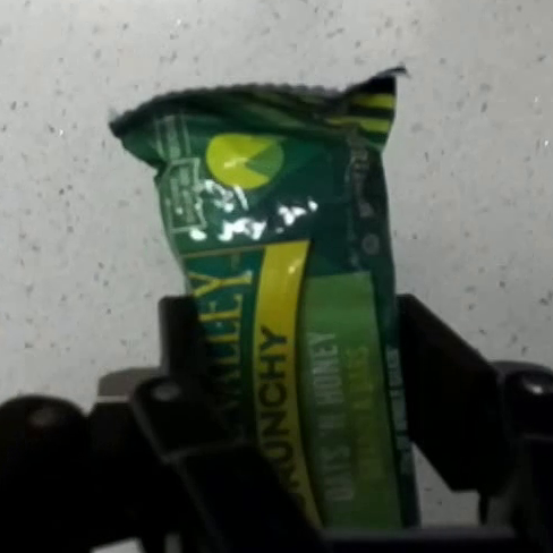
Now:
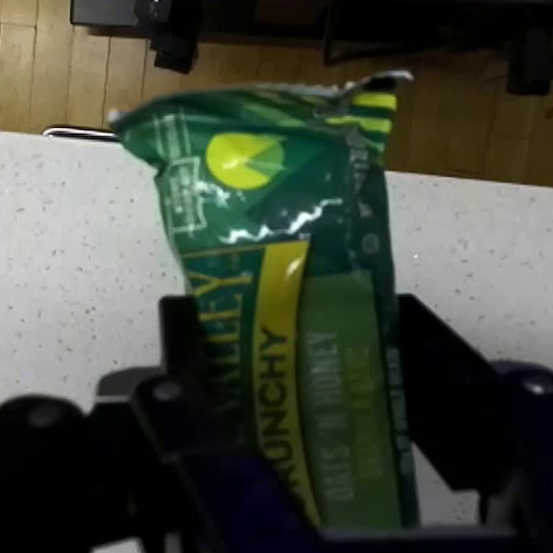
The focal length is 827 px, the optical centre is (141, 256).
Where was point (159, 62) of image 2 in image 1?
out of view
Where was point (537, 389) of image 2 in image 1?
on the gripper
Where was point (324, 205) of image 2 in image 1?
moved
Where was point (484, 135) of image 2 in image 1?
hidden
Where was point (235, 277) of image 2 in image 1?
moved
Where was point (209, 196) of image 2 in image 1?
moved
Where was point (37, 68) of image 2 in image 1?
hidden
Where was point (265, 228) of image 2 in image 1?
moved
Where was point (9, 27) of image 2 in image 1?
out of view
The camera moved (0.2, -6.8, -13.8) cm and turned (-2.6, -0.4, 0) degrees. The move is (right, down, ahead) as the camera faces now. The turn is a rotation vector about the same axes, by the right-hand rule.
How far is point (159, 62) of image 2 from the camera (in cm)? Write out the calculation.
Same point in image 1: out of view, so can't triangulate
Depth ≈ 49.9 cm
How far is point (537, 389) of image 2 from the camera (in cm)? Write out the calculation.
Same point in image 1: it moves with the camera, so can't triangulate
Depth ≈ 11.8 cm
